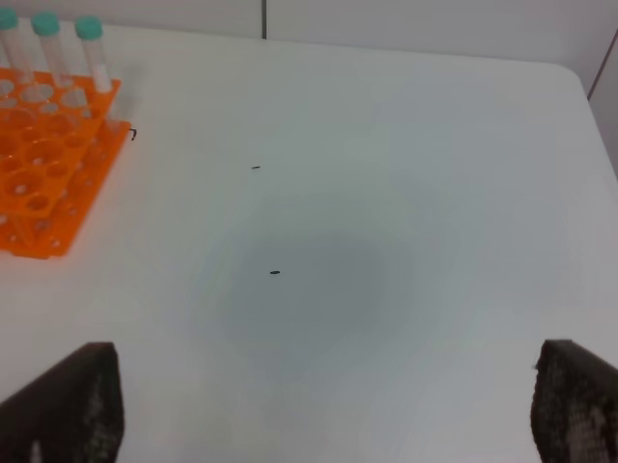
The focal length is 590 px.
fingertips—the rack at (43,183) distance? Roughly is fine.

Around 16 in.

